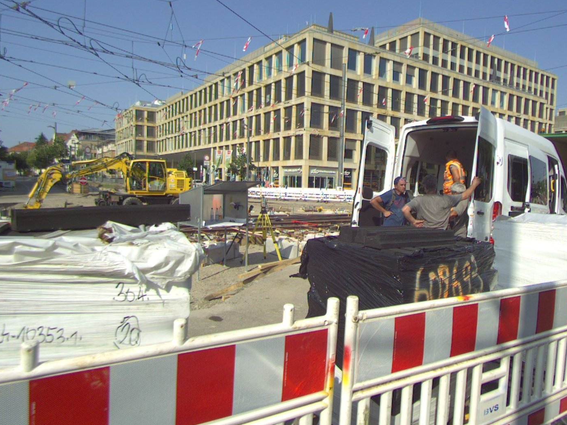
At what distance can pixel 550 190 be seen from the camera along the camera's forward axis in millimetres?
8287

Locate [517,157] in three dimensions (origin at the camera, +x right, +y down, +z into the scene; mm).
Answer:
(3926, -888, 6573)

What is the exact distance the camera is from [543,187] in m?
7.38

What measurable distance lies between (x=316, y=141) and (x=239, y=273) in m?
42.2

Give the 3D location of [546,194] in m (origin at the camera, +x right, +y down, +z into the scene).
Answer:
(5.58, -0.36, 8.31)

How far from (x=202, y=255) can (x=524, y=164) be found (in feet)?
23.8

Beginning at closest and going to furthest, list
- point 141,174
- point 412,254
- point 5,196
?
1. point 412,254
2. point 141,174
3. point 5,196

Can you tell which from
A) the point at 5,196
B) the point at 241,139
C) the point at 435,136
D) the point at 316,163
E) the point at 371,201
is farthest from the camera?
the point at 241,139

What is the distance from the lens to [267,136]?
5625 cm

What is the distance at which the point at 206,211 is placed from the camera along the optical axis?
32.6 ft

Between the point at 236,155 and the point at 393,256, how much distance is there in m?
49.9

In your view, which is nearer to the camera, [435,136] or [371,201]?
[371,201]

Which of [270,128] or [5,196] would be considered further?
[270,128]

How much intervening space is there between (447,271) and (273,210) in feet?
59.6

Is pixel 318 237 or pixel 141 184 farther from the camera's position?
pixel 141 184

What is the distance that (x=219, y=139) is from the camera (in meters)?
70.3

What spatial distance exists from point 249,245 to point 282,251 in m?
1.81

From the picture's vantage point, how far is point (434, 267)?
2.17m

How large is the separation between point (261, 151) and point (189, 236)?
152 feet

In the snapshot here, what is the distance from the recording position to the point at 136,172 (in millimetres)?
22810

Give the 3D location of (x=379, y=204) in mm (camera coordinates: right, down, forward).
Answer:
(1647, -131, 6817)

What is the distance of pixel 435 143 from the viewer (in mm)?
7848

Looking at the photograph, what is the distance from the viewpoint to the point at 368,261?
213 cm
